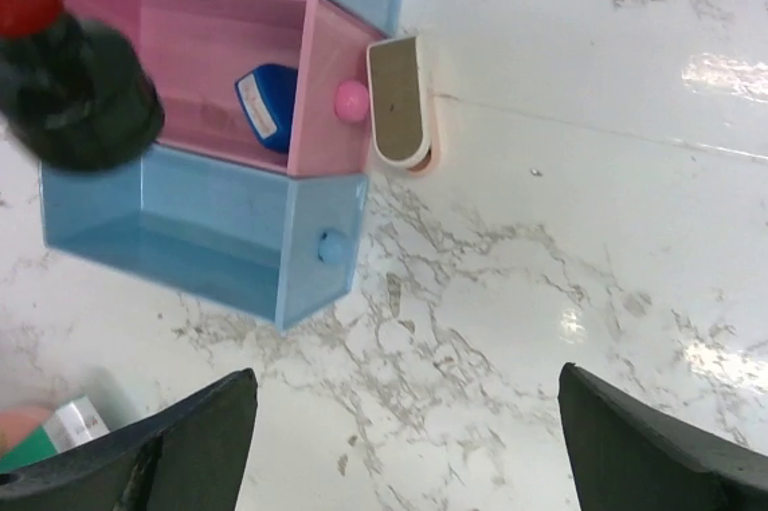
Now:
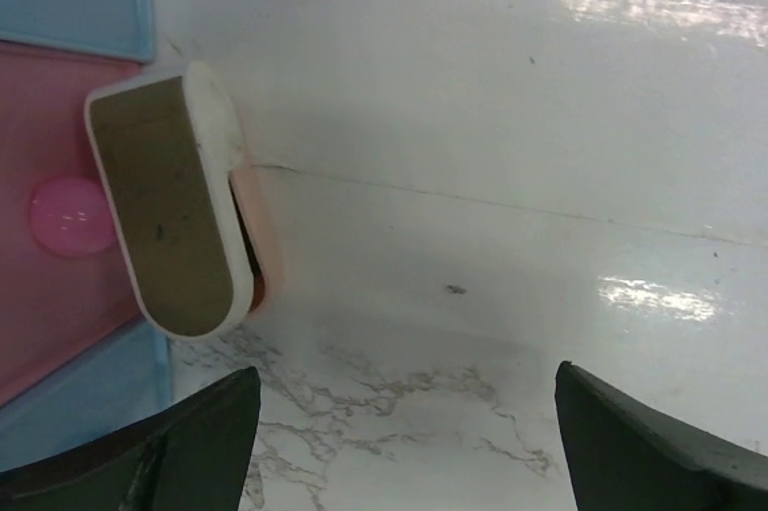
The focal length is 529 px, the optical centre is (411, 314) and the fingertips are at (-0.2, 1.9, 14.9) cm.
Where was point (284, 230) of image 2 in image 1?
[444, 133]
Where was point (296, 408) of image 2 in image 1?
[430, 246]
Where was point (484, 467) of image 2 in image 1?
[541, 297]
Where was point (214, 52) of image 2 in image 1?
[429, 28]
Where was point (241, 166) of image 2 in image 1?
[429, 93]
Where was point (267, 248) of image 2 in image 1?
[435, 142]
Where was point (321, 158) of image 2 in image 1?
[472, 93]
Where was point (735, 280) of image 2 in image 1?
[705, 176]
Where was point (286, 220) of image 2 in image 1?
[446, 128]
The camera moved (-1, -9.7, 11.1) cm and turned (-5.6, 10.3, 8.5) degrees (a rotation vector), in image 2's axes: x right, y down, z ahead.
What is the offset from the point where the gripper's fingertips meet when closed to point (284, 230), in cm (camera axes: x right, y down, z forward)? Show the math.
Match in image 1: (444, 133)
Lens distortion: small
Corrected for the turn = (444, 133) rotated by (5.6, -10.3, -8.5) degrees = (316, 75)
Disparity in y = 75 − 230 = -155 px
Pixels from centre = 75 − 314 = -239 px
Depth = (focal length × move down − pixels from centre × move ahead) / disparity = (529 × (-9.7) − (-239) × 11.1) / (-155) = (-5131.3 − (-2652.9)) / (-155) = -2478.4 / (-155) = 16.0 cm
Right of the camera = (x − centre x) × depth / focal length = (284 − 411) × 16.0 / 529 = -3.8 cm
Down from the camera = (y − centre y) × depth / focal length = (230 − 314) × 16.0 / 529 = -2.5 cm
Offset = (right, down, depth) − fingertips = (-3.8, -2.5, 16.0) − (-0.2, 1.9, 14.9) = (-3.6, -4.4, 1.1) cm
Between the fingers? no
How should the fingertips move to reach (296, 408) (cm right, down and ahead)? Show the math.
Match in image 1: (430, 246)
Lens distortion: small
Corrected for the turn = (430, 246) rotated by (5.6, -10.3, -8.5) degrees = (320, 197)
Disparity in y = 197 − 408 = -211 px
Pixels from centre = 197 − 314 = -117 px
Depth = (focal length × move down − pixels from centre × move ahead) / disparity = (529 × (-9.7) − (-117) × 11.1) / (-211) = (-5131.3 − (-1298.7)) / (-211) = -3832.6 / (-211) = 18.2 cm
Right of the camera = (x − centre x) × depth / focal length = (296 − 411) × 18.2 / 529 = -4.0 cm
Down from the camera = (y − centre y) × depth / focal length = (408 − 314) × 18.2 / 529 = 3.2 cm
Offset = (right, down, depth) − fingertips = (-4.0, 3.2, 18.2) − (-0.2, 1.9, 14.9) = (-3.8, 1.3, 3.3) cm
Between the fingers? no
